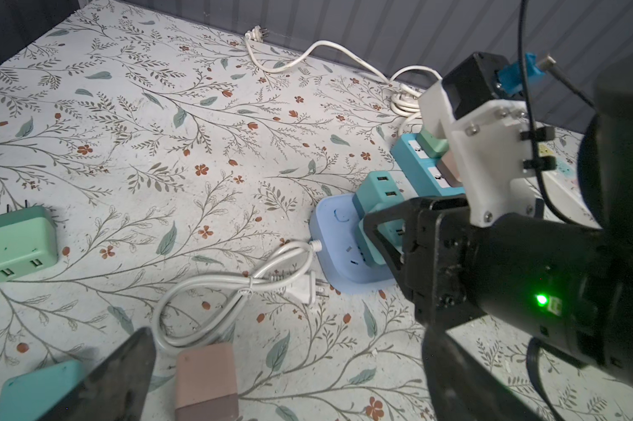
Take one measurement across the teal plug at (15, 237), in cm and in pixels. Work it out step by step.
Real span ≈ 5.0 cm
Opposite edges: (10, 212), (24, 275)
Apparent span = √((24 − 10)² + (275 − 212)²) = 65 px
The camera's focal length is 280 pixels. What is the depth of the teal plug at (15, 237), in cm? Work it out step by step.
Distance = focal length × real span ÷ apparent span = 280 × 5.0 ÷ 65 = 21.5 cm
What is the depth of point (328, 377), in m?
0.239
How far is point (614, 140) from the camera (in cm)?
8.7
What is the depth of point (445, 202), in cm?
17.6
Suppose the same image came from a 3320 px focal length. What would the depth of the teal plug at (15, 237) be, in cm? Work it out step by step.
Distance = focal length × real span ÷ apparent span = 3320 × 5.0 ÷ 65 = 255.4 cm
